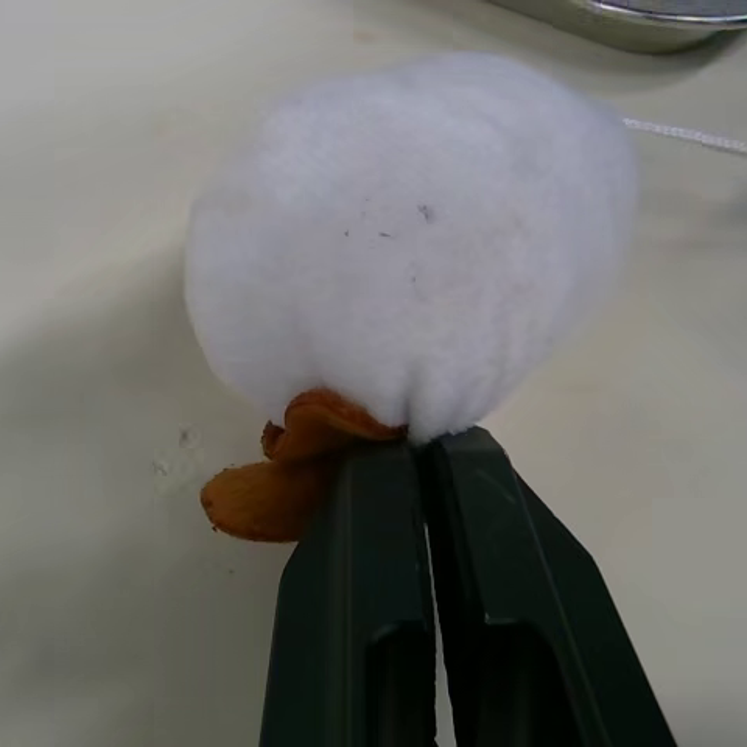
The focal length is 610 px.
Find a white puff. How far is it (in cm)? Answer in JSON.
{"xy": [408, 251], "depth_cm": 8.1}
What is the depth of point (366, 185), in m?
0.084
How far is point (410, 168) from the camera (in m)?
0.084
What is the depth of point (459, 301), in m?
0.081
